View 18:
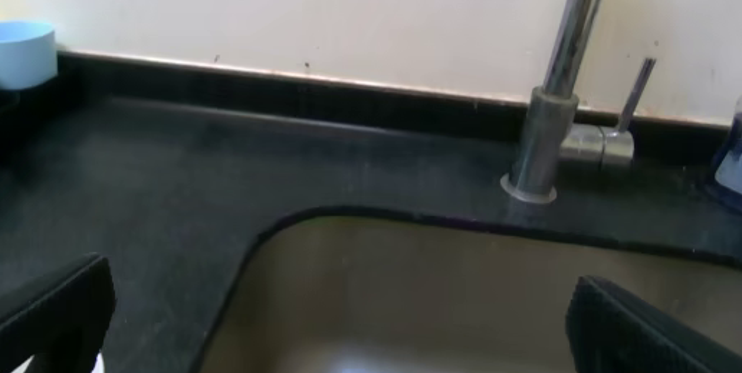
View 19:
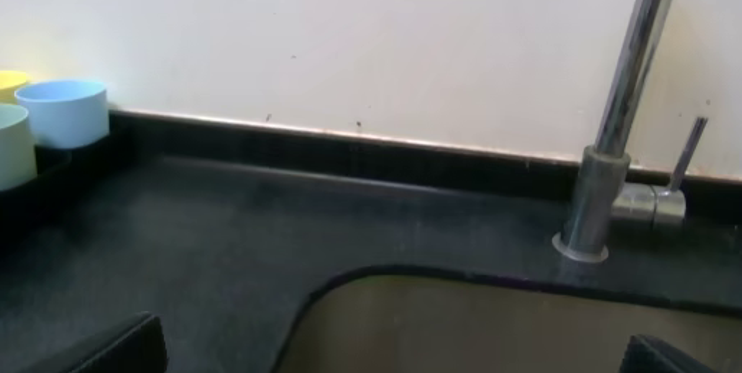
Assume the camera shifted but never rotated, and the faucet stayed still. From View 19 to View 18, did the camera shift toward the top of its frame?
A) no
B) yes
A)
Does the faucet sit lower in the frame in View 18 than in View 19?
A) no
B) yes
A)
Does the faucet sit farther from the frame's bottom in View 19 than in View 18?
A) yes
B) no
B)
